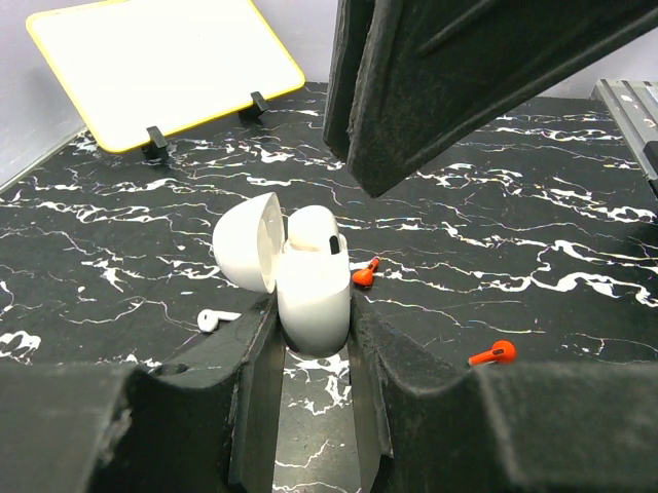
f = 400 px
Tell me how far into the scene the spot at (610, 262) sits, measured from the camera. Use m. 0.343 m.
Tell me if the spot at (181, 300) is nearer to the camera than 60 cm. Yes.
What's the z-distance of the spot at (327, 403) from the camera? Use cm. 26.3 cm.
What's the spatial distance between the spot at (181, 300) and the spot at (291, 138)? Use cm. 27.9 cm.
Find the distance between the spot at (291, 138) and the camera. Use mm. 524 mm.
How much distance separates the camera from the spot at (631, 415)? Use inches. 1.2 in.
